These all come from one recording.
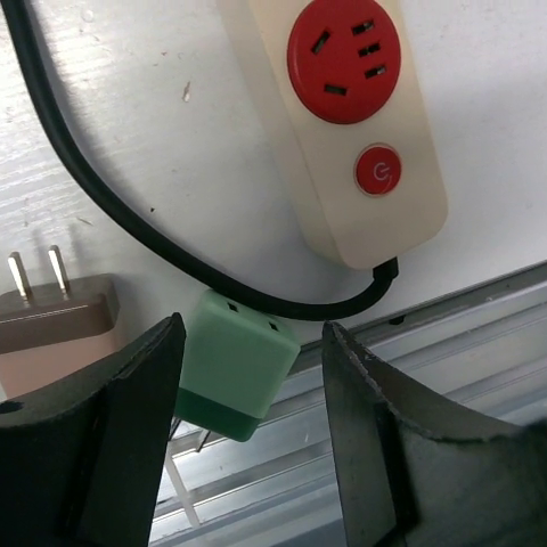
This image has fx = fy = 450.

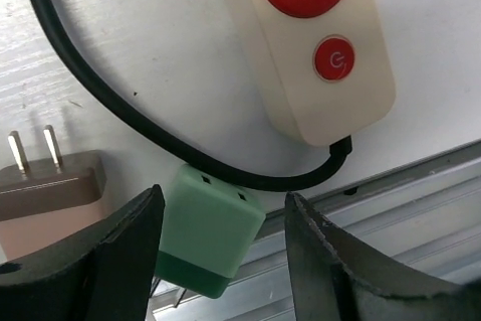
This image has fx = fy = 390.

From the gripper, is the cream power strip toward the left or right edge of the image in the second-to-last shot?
Right.
